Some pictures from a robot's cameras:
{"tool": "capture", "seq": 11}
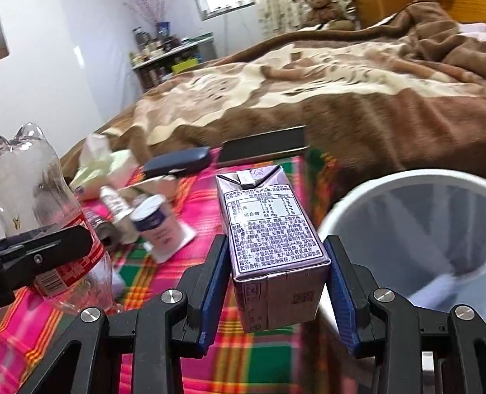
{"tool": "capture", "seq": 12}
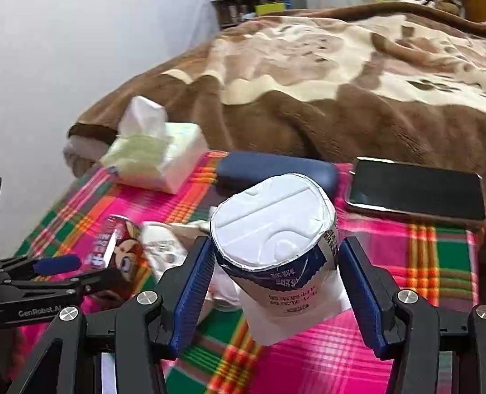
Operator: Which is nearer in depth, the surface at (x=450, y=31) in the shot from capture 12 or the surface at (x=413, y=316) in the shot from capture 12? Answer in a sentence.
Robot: Of the surface at (x=450, y=31) in the shot from capture 12 and the surface at (x=413, y=316) in the shot from capture 12, the lower depth value goes to the surface at (x=413, y=316) in the shot from capture 12.
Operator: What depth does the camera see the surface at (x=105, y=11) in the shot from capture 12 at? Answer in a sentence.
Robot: The surface at (x=105, y=11) in the shot from capture 12 has a depth from the camera of 46.7 in.
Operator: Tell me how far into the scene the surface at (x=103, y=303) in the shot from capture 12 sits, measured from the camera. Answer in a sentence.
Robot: Measured from the camera, the surface at (x=103, y=303) in the shot from capture 12 is 10.1 in away.
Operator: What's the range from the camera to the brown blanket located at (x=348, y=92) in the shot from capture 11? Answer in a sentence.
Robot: From where the picture was taken, the brown blanket located at (x=348, y=92) in the shot from capture 11 is about 24.3 in away.
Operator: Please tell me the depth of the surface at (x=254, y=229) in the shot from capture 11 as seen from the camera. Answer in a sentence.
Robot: The depth at the surface at (x=254, y=229) in the shot from capture 11 is 4.4 in.
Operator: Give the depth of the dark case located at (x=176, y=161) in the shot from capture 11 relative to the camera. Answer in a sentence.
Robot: Measured from the camera, the dark case located at (x=176, y=161) in the shot from capture 11 is 18.9 in away.
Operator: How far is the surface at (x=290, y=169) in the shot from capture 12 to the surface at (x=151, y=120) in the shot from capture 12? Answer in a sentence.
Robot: The surface at (x=290, y=169) in the shot from capture 12 and the surface at (x=151, y=120) in the shot from capture 12 sit about 7.3 in from each other.
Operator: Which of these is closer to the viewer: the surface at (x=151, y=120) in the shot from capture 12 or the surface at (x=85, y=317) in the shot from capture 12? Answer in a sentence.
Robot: Looking at the surface at (x=151, y=120) in the shot from capture 12 and the surface at (x=85, y=317) in the shot from capture 12, what sits nearer the lens is the surface at (x=85, y=317) in the shot from capture 12.
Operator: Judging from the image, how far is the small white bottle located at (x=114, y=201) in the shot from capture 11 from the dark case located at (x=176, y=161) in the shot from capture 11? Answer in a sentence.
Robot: A straight line from the small white bottle located at (x=114, y=201) in the shot from capture 11 to the dark case located at (x=176, y=161) in the shot from capture 11 would be 5.7 in long.
